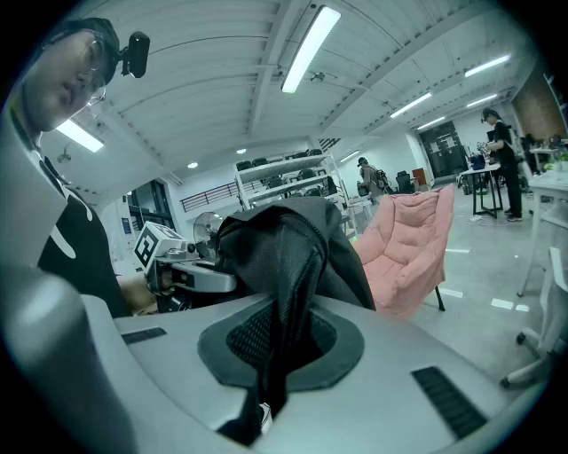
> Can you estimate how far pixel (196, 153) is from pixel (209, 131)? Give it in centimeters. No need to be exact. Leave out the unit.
71
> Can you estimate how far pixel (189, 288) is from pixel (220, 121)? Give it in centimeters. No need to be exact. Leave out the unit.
286
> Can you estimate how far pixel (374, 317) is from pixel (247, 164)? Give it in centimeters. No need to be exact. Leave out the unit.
260
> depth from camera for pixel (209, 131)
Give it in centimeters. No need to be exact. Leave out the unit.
205
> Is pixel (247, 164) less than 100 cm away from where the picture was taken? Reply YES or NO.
NO
